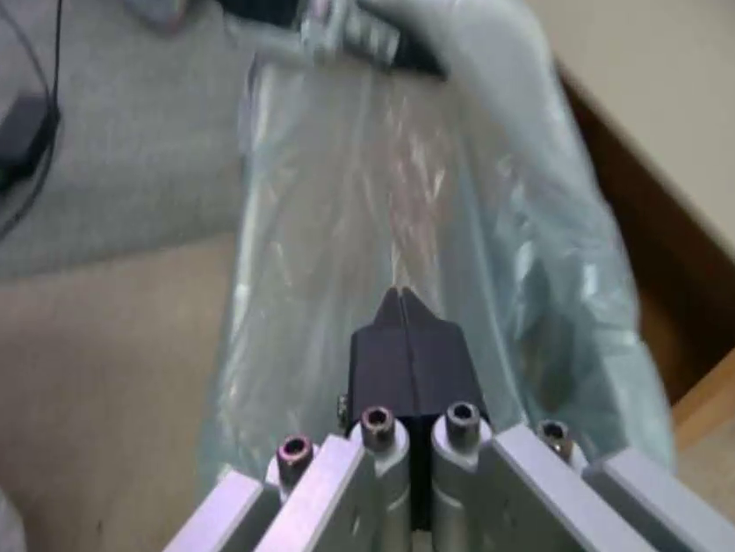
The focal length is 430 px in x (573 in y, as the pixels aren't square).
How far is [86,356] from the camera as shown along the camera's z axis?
0.519 meters

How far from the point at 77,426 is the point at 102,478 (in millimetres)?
59

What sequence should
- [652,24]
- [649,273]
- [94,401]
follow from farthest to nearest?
[649,273] → [94,401] → [652,24]

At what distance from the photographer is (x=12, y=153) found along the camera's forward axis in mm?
643

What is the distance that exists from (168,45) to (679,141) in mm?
883

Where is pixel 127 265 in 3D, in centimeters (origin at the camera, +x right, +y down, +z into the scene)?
(-32.9, -1.2, 58.7)

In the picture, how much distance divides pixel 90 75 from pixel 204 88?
20.3cm

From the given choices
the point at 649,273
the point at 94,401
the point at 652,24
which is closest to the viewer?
the point at 652,24

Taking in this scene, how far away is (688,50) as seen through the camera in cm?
36.6

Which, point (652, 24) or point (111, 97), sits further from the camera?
point (111, 97)

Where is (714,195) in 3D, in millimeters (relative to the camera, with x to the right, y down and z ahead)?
(309, -54, 373)

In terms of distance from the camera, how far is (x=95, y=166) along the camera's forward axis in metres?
0.676

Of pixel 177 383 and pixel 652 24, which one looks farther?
pixel 177 383

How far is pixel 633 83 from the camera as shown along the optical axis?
421mm

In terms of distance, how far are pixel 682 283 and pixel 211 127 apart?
800mm

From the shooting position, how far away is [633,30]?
0.408 meters

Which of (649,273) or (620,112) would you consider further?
(649,273)

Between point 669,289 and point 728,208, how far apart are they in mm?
308

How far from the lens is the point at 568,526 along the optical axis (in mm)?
66

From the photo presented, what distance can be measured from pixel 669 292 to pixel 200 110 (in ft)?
2.668

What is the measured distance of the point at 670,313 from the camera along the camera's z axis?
0.609 m

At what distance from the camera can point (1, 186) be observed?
0.648 metres

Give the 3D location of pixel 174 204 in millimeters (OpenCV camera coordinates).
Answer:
(-298, -84, 660)
